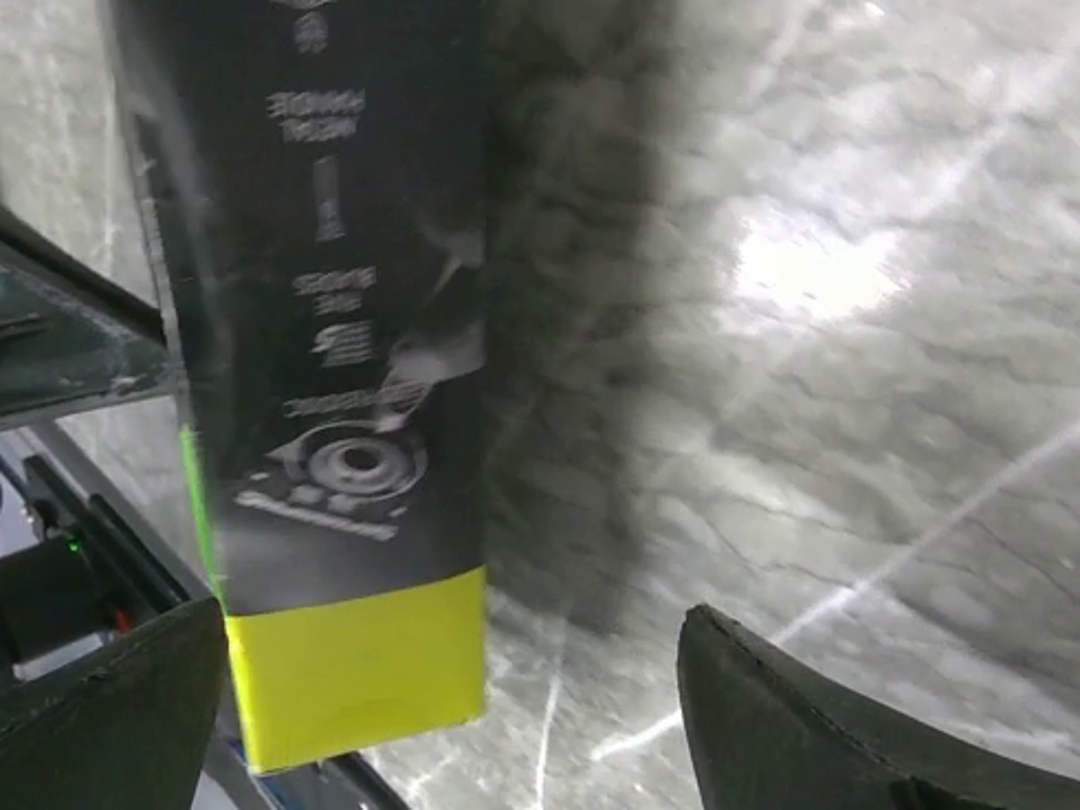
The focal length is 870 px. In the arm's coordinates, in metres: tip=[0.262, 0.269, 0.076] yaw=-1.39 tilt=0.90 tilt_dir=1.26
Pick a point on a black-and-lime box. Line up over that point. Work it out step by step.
Black-and-lime box: at (306, 128)
Where the gripper would land: (671, 508)
Gap right in the picture ≈ -0.030 m
Gap up in the picture ≈ 0.077 m
Picture right, in the arm's axes = (cos(yaw), sin(yaw)) = (cos(-1.39), sin(-1.39)) = (0.180, -0.984)
Picture up, in the arm's axes = (-sin(yaw), cos(yaw)) = (0.984, 0.180)
Move = gap right × picture right + gap up × picture up = -0.030 × (0.180, -0.984) + 0.077 × (0.984, 0.180) = (0.070, 0.043) m
Goal = tip + move = (0.262, 0.269) + (0.070, 0.043) = (0.332, 0.312) m
Length of the move = √(0.070² + 0.043²) = 0.082 m
Lined up already (within 0.02 m)? 0.082 ≥ 0.02, so no
